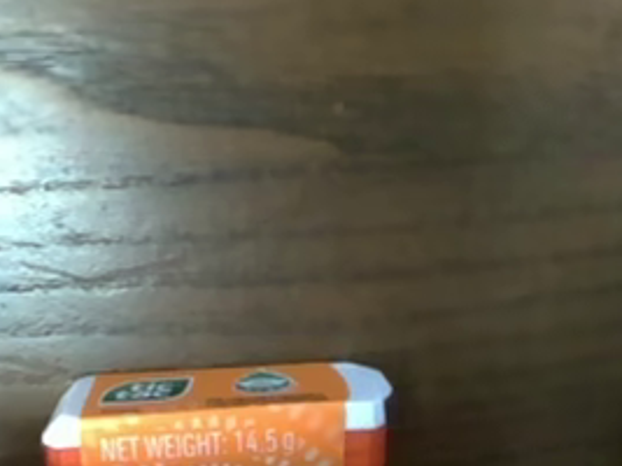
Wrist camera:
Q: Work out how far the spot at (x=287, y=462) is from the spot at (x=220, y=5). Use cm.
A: 5.5 centimetres
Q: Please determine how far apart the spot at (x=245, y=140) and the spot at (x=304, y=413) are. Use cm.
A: 3.5 centimetres
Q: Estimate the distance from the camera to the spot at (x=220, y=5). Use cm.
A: 9.3 centimetres
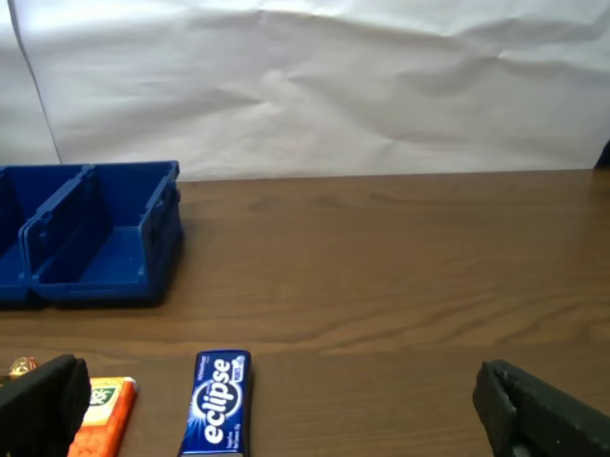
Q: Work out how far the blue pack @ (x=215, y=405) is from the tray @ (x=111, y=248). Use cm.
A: 26.3 centimetres
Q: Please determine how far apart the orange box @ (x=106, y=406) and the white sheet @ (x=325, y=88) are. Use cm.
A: 46.0 centimetres
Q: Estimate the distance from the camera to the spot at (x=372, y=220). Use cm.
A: 51.9 centimetres
